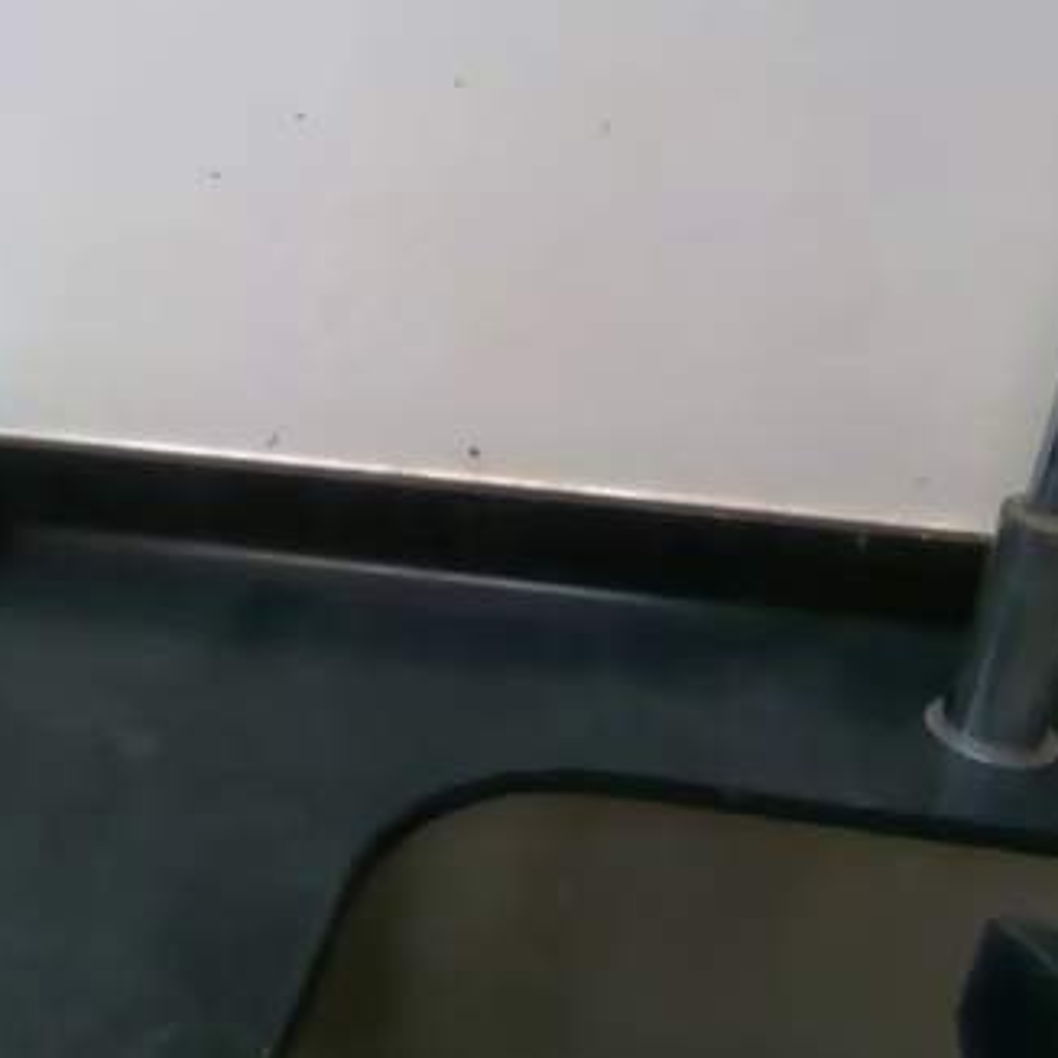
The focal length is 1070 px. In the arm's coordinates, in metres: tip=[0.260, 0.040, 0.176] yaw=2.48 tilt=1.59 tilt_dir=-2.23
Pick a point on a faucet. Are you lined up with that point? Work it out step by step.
Faucet: pixel (1049, 611)
Going straight down, the gripper lands: below the image
Gap right in the image ≈ 0.206 m
Gap up in the image ≈ 0.253 m
Image right, in the arm's axes = (cos(yaw), sin(yaw)) = (cos(2.48), sin(2.48)) = (-0.789, 0.614)
Image up, in the arm's axes = (-sin(yaw), cos(yaw)) = (-0.614, -0.789)
Move = gap right × image right + gap up × image up = 0.206 × (-0.789, 0.614) + 0.253 × (-0.614, -0.789) = (-0.318, -0.073) m
Goal = tip + move = (0.260, 0.040) + (-0.318, -0.073) = (-0.058, -0.033) m
Length of the move = √((-0.318)² + (-0.073)²) = 0.326 m
Lined up (within 0.02 m)? 0.326 ≥ 0.02, so no
